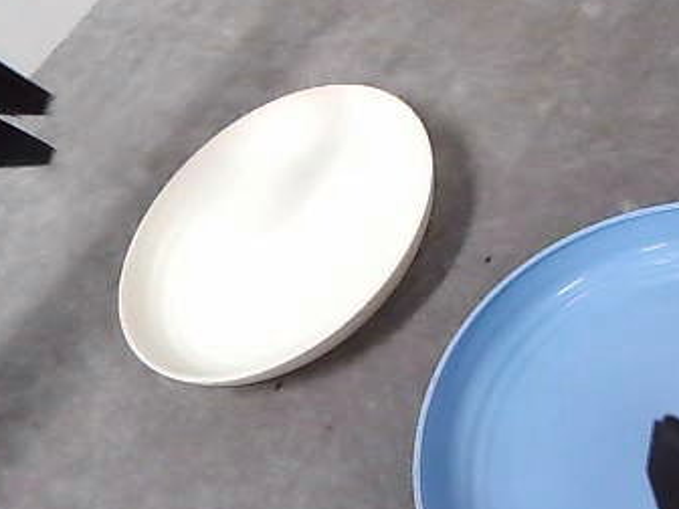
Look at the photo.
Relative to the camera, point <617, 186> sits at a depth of 42.3 cm.
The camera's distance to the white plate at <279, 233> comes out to 51.9 cm.
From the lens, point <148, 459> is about 47.4 cm away.
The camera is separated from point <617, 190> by 42.2 cm.
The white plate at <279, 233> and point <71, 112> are 30.1 cm apart.
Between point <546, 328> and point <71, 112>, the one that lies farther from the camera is point <71, 112>.
